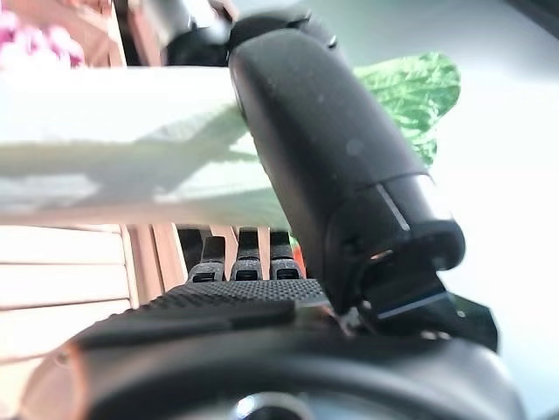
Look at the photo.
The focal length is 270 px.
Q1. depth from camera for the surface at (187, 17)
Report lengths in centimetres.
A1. That's 21.1 centimeters.

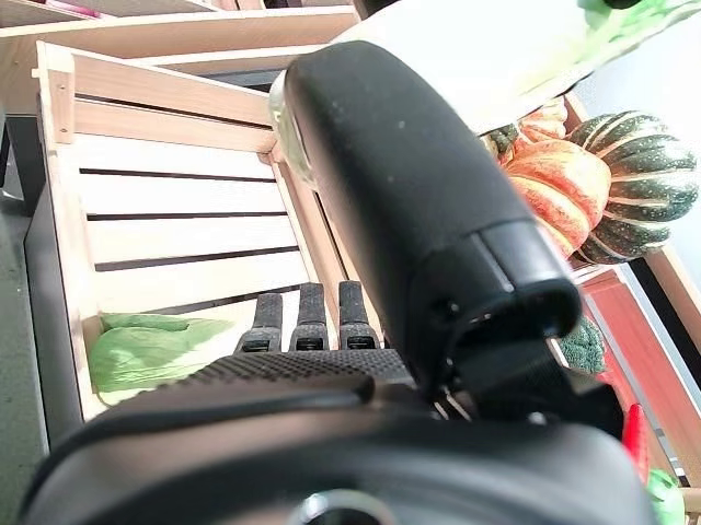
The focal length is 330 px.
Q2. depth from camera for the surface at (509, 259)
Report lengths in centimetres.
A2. That's 5.2 centimeters.

